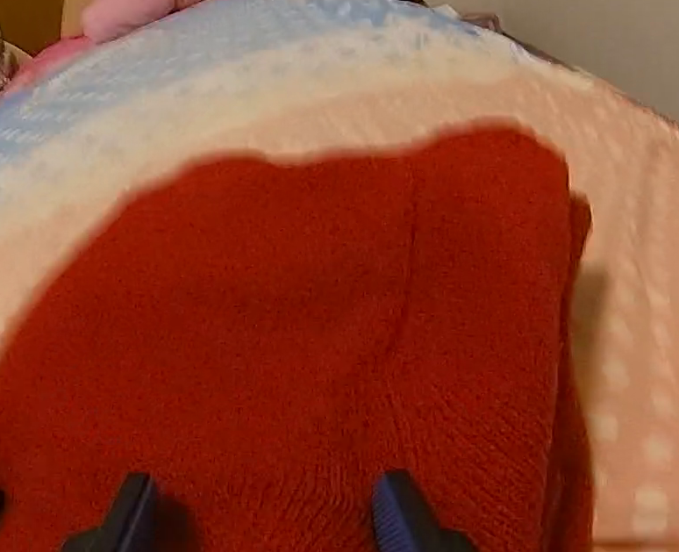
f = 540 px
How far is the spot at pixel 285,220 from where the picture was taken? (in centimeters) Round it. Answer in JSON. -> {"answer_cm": 18}
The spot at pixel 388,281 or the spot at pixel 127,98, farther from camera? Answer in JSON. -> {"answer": "spot at pixel 127,98"}
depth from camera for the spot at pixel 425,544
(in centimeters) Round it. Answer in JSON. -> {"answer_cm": 8}
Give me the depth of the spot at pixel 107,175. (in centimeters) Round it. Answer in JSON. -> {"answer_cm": 43}
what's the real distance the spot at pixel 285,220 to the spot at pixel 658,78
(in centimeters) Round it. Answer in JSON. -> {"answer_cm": 146}
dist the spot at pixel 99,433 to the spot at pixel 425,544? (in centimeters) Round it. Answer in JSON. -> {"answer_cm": 10}
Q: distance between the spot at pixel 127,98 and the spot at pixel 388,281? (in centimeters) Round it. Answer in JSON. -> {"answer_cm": 61}
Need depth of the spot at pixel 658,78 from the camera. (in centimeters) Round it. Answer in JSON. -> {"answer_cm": 121}
